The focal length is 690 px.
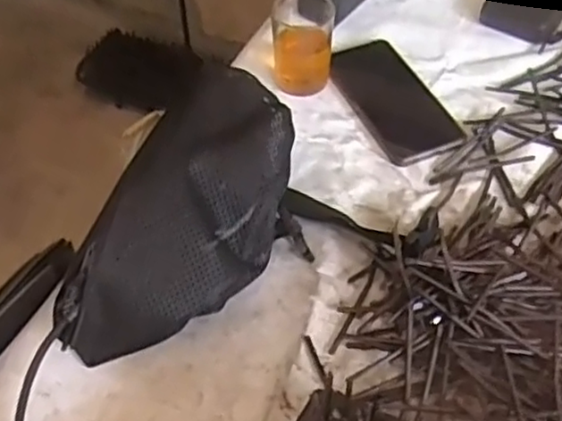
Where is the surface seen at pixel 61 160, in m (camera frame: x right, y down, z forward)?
(-0.472, -0.108, 1.502)

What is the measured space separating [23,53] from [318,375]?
4.615 ft

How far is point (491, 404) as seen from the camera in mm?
453

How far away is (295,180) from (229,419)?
0.728 ft

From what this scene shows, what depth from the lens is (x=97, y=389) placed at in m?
0.477

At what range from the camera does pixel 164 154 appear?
18.99 inches

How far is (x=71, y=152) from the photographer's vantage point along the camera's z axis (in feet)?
4.966

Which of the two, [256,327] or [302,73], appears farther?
[302,73]

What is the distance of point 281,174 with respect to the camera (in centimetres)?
51.6

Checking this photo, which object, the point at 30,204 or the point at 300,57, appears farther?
the point at 30,204

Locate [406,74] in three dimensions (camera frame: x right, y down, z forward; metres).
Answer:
(0.127, -0.138, 0.692)

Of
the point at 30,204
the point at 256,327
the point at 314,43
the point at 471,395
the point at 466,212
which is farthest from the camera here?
the point at 30,204

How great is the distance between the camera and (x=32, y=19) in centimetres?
164.3

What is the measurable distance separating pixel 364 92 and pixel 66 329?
1.219ft

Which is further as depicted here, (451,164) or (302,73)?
(302,73)

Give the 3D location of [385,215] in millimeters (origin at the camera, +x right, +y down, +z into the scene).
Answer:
(88, 4, 575)

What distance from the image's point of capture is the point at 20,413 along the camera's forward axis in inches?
17.40

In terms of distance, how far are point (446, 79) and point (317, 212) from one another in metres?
0.223

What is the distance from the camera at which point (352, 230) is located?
1.847 feet

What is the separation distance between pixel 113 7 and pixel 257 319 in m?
1.311

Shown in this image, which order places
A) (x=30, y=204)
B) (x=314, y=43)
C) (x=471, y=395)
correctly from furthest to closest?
(x=30, y=204)
(x=314, y=43)
(x=471, y=395)

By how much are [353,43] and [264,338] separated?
366 millimetres

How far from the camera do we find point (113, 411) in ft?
1.529
